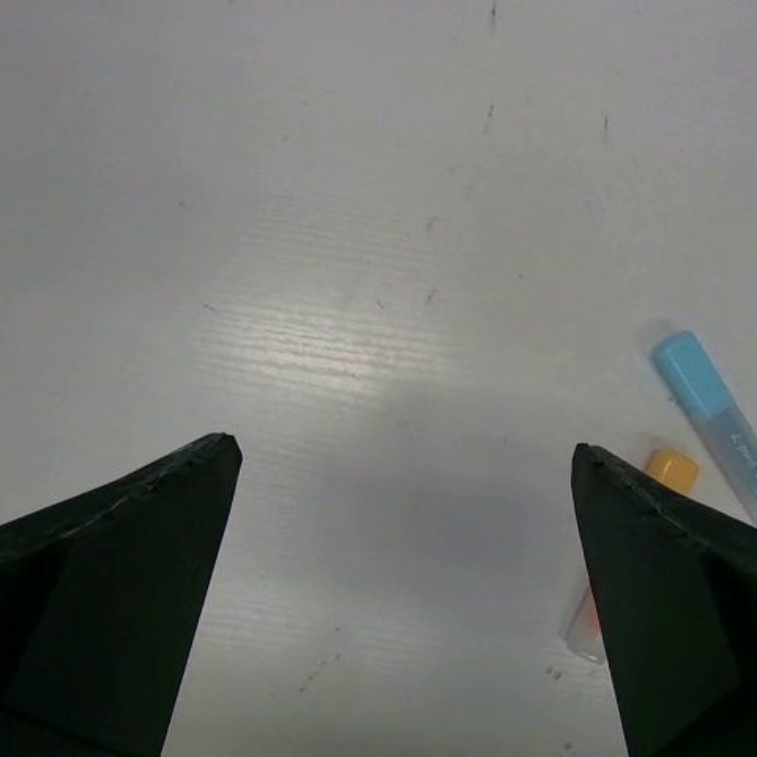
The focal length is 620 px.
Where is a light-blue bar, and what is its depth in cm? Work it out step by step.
Location: (724, 428)
Opposite edges: (704, 444), (745, 418)
Apparent size = sqrt((745 - 704)^2 + (444 - 418)^2) = 49 px
Actual size ≈ 2.5 cm
Depth = focal length * actual size / apparent size = 620 * 2.5 / 49 = 31.6 cm
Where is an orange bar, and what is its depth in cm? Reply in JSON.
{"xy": [671, 467], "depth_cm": 32.1}
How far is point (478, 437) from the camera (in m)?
0.33
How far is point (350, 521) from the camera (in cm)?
32.7
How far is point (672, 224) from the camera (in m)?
0.34
